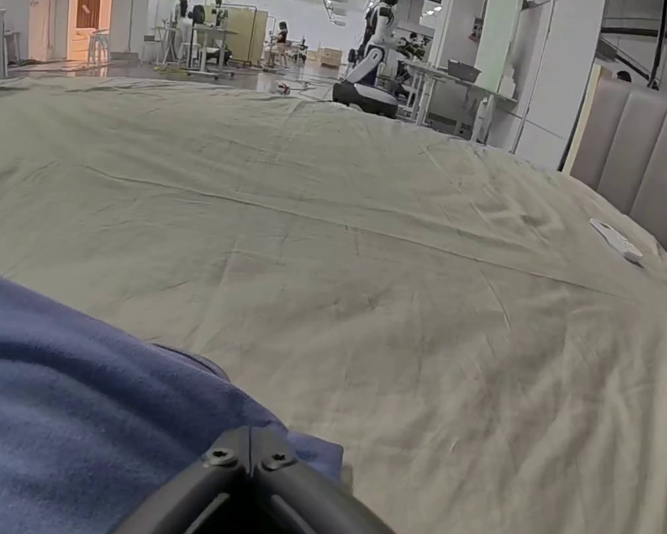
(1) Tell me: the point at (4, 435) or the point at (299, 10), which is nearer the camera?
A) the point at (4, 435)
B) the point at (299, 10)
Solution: A) the point at (4, 435)
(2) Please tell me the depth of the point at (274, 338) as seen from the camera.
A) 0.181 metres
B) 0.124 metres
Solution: A) 0.181 metres
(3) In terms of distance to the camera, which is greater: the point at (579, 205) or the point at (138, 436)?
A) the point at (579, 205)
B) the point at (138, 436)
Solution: A) the point at (579, 205)
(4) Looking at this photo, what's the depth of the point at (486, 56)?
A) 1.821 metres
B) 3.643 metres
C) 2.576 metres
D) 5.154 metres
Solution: B) 3.643 metres
